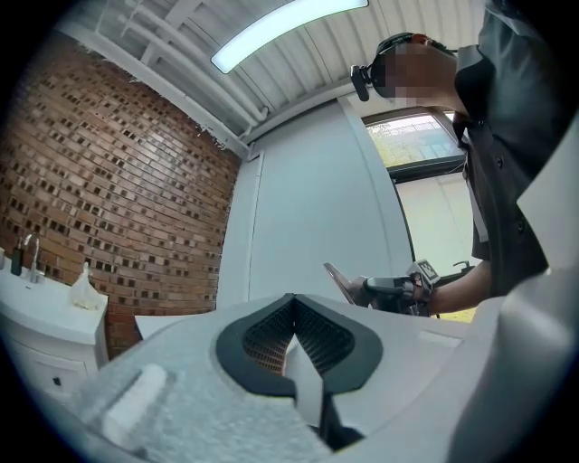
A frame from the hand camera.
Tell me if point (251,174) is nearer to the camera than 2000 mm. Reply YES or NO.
YES.
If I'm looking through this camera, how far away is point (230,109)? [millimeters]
Depth: 1301 mm.
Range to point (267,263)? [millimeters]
I'd say 891 mm.
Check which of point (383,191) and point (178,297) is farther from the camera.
The farther one is point (178,297).
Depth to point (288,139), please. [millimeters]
Looks like 1256 mm.
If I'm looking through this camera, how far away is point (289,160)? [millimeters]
The depth is 1122 mm.
